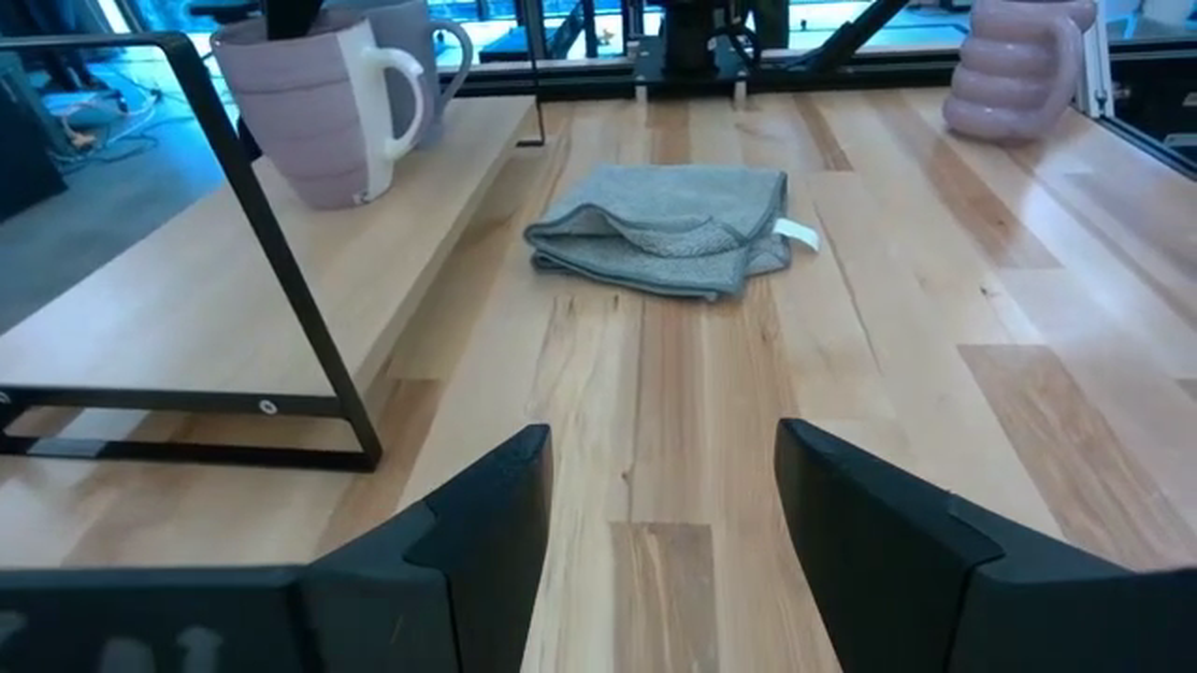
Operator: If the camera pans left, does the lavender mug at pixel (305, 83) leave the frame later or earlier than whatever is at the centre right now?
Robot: Later.
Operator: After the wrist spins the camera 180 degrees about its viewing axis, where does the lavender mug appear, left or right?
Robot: Right.
